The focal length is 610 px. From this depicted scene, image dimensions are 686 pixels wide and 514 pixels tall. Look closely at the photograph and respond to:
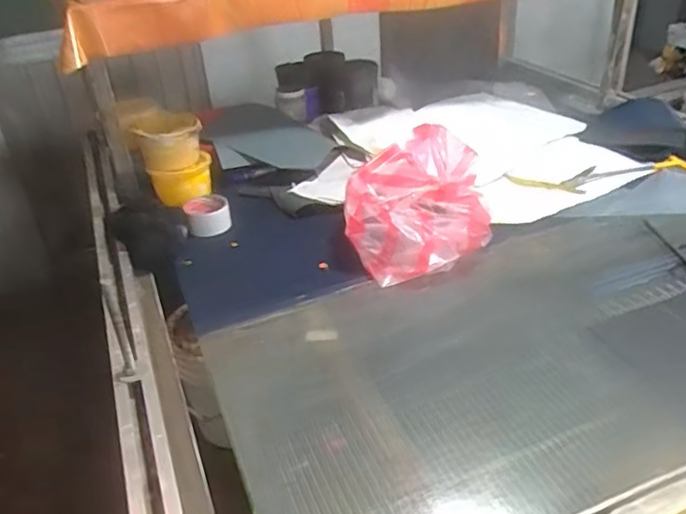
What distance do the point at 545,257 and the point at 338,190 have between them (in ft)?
1.572

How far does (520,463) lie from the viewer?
676 mm

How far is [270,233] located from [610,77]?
1015 mm

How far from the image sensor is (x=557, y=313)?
890 millimetres

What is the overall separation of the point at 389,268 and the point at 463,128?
51.6 centimetres

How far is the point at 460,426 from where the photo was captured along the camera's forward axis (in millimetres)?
730

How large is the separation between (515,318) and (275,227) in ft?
1.665

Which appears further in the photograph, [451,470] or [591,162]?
[591,162]

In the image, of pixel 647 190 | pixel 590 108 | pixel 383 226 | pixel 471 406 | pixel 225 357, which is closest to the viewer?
pixel 471 406

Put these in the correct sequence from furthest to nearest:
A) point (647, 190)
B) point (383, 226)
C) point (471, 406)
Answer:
point (647, 190), point (383, 226), point (471, 406)

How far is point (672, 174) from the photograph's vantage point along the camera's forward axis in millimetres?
1267

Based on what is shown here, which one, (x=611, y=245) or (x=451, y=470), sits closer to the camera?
(x=451, y=470)

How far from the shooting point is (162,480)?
2.164ft

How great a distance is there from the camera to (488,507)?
0.629 meters

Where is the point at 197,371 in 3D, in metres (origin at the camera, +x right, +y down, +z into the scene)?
(-0.382, 0.299, 1.596)

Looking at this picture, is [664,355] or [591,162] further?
[591,162]

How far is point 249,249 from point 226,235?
0.233ft

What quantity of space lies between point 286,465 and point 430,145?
0.613 meters

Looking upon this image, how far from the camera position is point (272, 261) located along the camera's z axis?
44.96 inches

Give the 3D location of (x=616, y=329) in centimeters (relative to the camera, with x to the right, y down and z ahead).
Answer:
(38.8, 10.3, 86.6)

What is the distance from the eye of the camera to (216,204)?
1199 mm

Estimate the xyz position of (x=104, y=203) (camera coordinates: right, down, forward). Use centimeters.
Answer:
(-49.5, -11.2, 127.0)

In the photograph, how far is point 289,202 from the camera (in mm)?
1226
